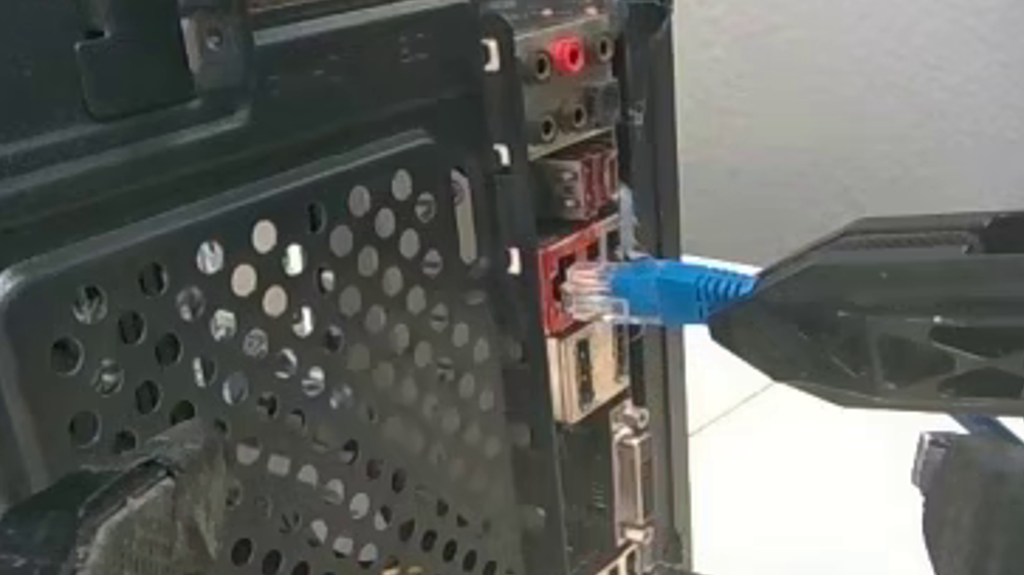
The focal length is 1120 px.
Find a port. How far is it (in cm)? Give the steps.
Location: (585, 356)
Edge pixels: (585, 328), (590, 413)
Size in the image = sqrt((590 - 585)^2 + (413 - 328)^2) = 85 px
True size ≈ 2.0 cm
Depth = focal length * true size / size in the image = 1120 * 2.0 / 85 = 26.4 cm
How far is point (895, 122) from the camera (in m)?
0.627
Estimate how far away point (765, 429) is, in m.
0.432
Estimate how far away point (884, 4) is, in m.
0.607
